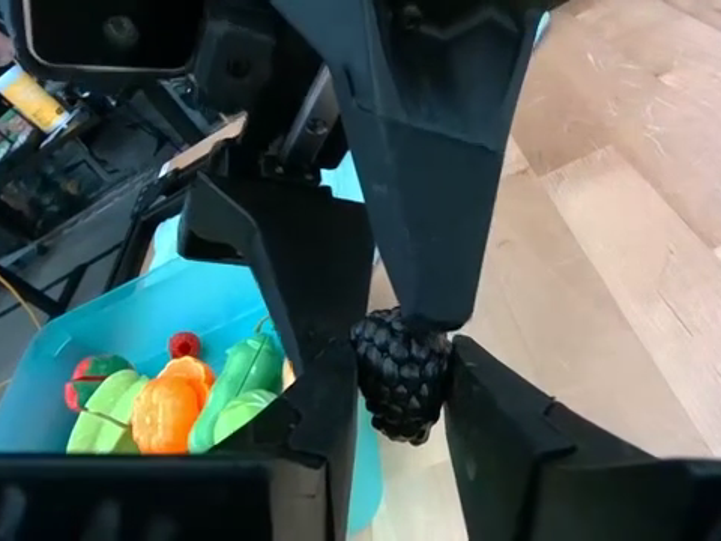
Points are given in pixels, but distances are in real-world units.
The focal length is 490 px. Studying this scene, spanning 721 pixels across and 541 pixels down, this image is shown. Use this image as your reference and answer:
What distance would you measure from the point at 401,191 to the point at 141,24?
3.71 inches

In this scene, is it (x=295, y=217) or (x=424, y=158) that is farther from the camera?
(x=295, y=217)

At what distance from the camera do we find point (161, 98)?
5.960 ft

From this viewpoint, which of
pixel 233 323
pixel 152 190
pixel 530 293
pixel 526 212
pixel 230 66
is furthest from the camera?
pixel 152 190

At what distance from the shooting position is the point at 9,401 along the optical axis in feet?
1.071

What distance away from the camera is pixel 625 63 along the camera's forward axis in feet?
1.104

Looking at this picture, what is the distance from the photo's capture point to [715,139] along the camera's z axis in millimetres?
261

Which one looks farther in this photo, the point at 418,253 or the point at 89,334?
the point at 89,334

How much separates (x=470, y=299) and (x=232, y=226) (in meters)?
0.085

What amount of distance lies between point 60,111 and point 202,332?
5.708ft

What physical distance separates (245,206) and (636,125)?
26.4 cm

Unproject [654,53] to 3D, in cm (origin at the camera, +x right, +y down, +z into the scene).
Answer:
(19.9, -14.7, 32.9)

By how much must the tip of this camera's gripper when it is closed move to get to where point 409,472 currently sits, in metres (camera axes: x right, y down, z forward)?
(0.014, 0.075, 0.118)

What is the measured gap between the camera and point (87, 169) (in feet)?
10.892

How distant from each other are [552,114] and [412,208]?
303mm

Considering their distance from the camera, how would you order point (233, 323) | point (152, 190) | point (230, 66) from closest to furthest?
point (230, 66), point (233, 323), point (152, 190)

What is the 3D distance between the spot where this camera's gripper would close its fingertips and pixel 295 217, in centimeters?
5.6

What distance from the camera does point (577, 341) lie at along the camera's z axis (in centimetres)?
22.8

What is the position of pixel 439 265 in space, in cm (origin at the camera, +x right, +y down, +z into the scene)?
(1.3, -0.1, 8.3)

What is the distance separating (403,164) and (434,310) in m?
0.025

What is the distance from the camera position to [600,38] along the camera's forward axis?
1.214 ft

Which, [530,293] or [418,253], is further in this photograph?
[530,293]

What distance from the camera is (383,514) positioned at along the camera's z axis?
22.1 cm

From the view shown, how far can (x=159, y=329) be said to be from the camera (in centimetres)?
37.0

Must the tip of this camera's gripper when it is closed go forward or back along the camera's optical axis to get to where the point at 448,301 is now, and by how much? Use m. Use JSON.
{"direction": "back", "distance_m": 0.026}

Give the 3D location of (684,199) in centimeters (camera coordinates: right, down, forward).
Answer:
(16.5, -3.7, 24.8)

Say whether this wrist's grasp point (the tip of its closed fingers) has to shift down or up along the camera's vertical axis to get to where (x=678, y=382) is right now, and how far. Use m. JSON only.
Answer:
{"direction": "down", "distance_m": 0.025}
